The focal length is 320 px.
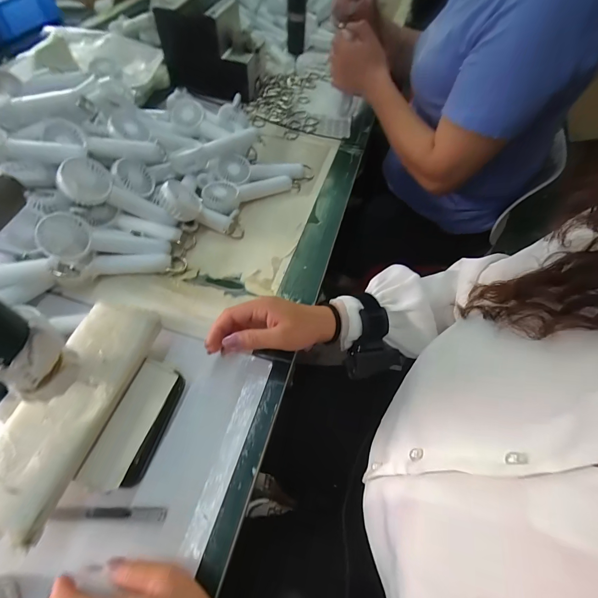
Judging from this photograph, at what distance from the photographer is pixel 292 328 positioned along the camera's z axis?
0.34 metres

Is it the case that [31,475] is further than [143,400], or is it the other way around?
[143,400]

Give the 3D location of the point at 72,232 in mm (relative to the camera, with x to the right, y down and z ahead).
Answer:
(-292, -86, 417)

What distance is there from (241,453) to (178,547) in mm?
90

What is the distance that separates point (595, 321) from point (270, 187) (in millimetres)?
457

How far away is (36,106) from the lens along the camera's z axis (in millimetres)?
458

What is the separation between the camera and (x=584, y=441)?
155 millimetres

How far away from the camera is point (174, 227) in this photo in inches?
18.58

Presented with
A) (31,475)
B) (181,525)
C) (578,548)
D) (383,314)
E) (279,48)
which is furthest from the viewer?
(279,48)

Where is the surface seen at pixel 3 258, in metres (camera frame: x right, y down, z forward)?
(-0.386, -0.052, 0.422)

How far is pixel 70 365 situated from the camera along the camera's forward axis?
0.860 ft

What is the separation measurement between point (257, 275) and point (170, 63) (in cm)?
55.2

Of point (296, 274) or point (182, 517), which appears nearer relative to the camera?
point (182, 517)

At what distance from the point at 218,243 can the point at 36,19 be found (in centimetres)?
104.6

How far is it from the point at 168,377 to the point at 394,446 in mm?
232

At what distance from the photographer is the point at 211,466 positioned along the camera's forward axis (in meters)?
0.33

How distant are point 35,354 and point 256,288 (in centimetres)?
25.7

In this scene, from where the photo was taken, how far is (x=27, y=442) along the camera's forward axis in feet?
0.92

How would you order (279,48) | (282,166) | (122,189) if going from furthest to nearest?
(279,48), (282,166), (122,189)

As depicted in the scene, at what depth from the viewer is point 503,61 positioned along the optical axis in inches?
16.46

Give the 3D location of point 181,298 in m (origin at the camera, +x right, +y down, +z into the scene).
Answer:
(-0.154, 0.000, 0.425)

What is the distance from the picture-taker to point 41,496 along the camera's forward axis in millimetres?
263

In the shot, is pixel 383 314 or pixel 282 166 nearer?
pixel 383 314
